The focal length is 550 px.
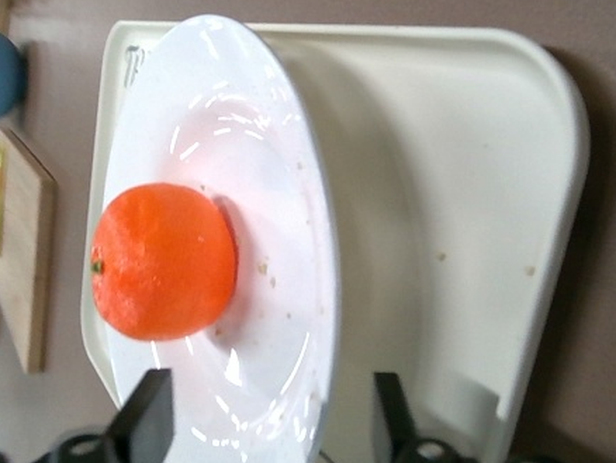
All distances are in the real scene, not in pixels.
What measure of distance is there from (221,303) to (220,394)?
0.044m

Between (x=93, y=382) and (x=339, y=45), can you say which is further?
(x=93, y=382)

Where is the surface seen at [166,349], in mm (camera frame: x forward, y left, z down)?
(296, 76, 63)

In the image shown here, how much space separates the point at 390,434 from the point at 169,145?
7.83 inches

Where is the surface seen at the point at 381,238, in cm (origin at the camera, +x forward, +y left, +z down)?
(19.4, -2.6, 0.2)

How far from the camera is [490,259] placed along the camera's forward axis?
15.7 cm

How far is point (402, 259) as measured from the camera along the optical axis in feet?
0.611

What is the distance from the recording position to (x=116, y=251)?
23.6cm

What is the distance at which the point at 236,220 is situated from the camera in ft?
0.822

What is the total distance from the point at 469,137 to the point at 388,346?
0.077 meters

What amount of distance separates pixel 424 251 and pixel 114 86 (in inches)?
13.01

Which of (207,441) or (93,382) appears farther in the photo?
(93,382)

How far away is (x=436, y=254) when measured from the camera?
0.572 feet

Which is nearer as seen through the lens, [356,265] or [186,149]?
[356,265]

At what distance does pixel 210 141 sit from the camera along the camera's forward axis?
0.840 feet

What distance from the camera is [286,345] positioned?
22.3 centimetres

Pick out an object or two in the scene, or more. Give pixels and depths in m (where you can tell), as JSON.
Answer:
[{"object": "plate", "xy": [280, 130]}, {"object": "tray", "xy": [462, 172], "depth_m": 0.165}]

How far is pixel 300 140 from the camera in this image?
0.162m
